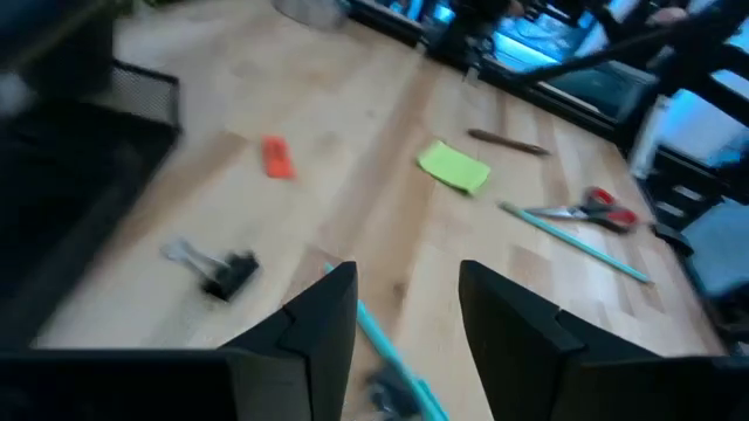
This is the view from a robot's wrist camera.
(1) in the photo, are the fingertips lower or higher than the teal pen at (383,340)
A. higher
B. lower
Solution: A. higher
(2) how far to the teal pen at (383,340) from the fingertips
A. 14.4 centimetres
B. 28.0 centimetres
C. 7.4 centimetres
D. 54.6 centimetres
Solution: A. 14.4 centimetres
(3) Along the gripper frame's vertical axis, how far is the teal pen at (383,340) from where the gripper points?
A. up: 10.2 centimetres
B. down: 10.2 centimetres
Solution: B. down: 10.2 centimetres
